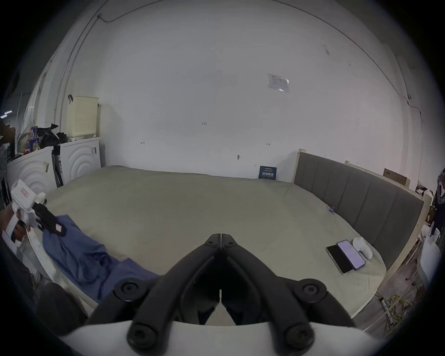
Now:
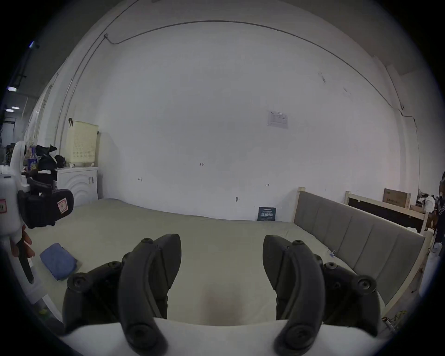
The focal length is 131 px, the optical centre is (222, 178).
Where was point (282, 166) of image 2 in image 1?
[282, 127]
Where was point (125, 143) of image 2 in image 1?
[126, 110]
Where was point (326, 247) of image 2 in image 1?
[325, 204]
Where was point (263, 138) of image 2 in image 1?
[264, 99]
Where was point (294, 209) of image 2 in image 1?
[293, 171]
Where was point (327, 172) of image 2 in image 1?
[327, 138]
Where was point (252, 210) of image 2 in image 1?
[254, 168]
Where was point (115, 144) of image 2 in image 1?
[116, 113]
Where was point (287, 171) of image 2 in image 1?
[288, 133]
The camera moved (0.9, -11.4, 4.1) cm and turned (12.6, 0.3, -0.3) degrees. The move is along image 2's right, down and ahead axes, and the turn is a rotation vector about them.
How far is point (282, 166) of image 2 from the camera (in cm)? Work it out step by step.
Same point in image 1: (282, 127)
Lens distortion: too large to triangulate
Depth ~ 115.5 cm
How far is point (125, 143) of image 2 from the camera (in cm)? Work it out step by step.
Same point in image 1: (126, 110)
Lens distortion: too large to triangulate
Depth ~ 114.2 cm
